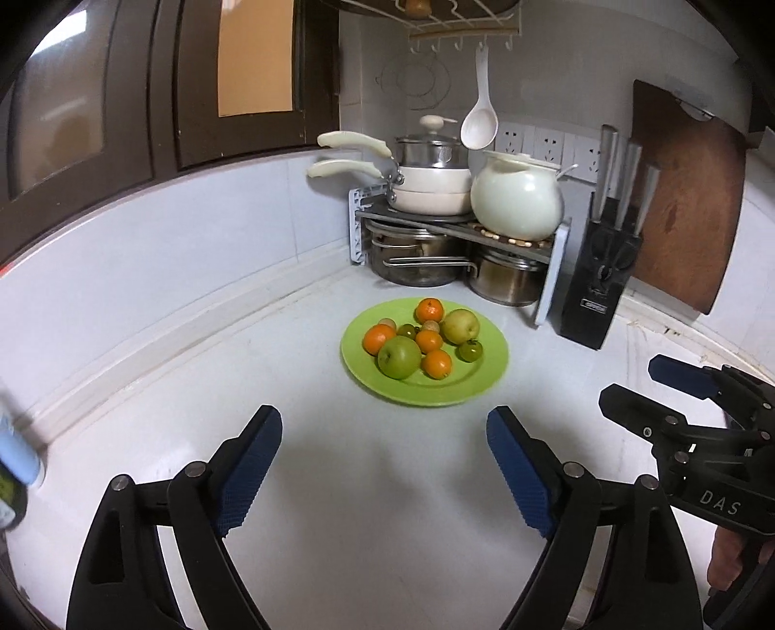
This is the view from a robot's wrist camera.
What's the actual width across the apple seen at column 399, row 357? Reply in plain English.
The apple seen at column 399, row 357 has a width of 5.0 centimetres.

Tell me how far into the scene the white pot seen at column 515, row 193 sits, measured from the camera. Reply in plain English.
Seen from the camera, the white pot seen at column 515, row 193 lies at a depth of 35.9 centimetres.

Tell me the distance from the viewpoint to the black knife block seen at column 609, row 252. Reply in plain English.
The z-distance from the camera to the black knife block seen at column 609, row 252 is 31.1 centimetres.

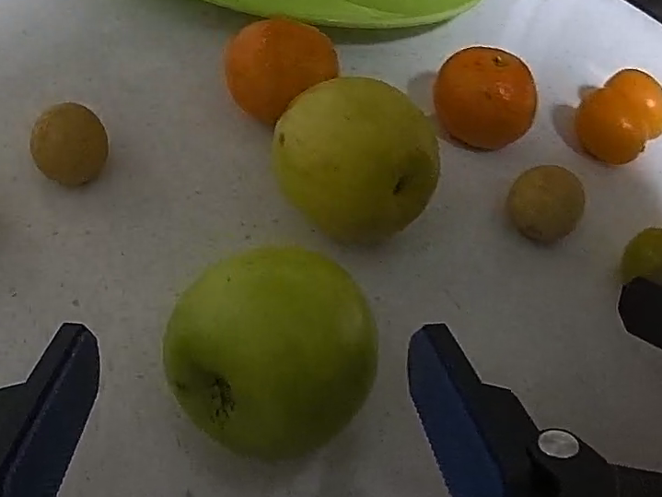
What's the actual width across the large green apple seen at column 272, row 336? Reply in plain English.
The large green apple seen at column 272, row 336 has a width of 4.8 centimetres.

Tell me how far into the scene the large green apple seen at column 272, row 336 sits, measured from the camera. Reply in plain English.
Seen from the camera, the large green apple seen at column 272, row 336 lies at a depth of 11.0 centimetres.

